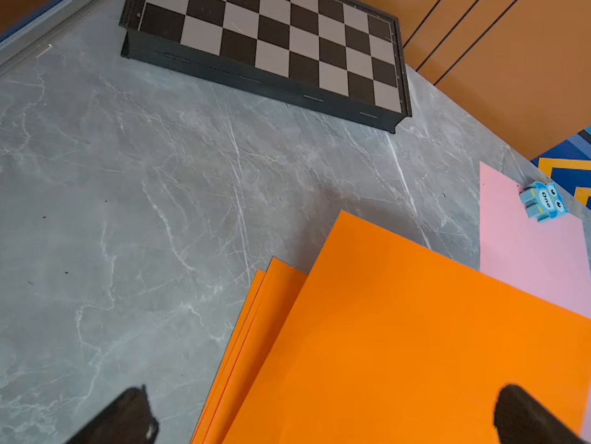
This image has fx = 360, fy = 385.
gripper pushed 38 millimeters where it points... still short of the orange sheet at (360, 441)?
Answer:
yes
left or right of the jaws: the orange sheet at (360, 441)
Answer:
Looks like right.
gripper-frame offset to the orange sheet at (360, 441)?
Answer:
It's 24 millimeters to the right, 171 millimeters down and 95 millimeters forward.
